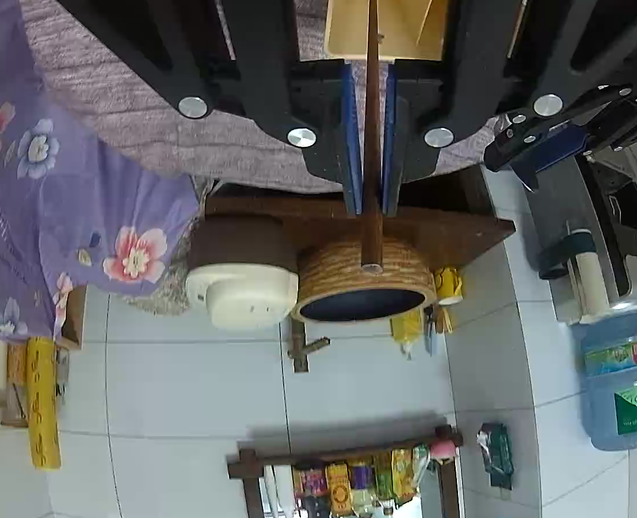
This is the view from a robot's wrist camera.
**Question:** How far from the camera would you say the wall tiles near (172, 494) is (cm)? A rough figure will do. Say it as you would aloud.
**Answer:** Eighty-four centimetres.

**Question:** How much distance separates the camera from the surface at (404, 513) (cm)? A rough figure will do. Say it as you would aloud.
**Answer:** Ninety-four centimetres.

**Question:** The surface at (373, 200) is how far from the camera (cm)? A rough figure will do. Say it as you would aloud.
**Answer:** Twelve centimetres.

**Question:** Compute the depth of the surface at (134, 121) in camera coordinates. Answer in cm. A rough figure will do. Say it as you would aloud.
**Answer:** Forty-three centimetres.

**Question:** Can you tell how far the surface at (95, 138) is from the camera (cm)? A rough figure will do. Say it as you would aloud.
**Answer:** Fifty-eight centimetres.

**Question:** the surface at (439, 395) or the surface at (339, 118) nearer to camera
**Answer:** The surface at (339, 118).

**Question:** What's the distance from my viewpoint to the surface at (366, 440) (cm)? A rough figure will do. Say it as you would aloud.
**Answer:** One hundred two centimetres.

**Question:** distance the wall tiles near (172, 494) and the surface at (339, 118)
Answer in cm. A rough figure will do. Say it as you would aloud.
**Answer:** One hundred sixteen centimetres.

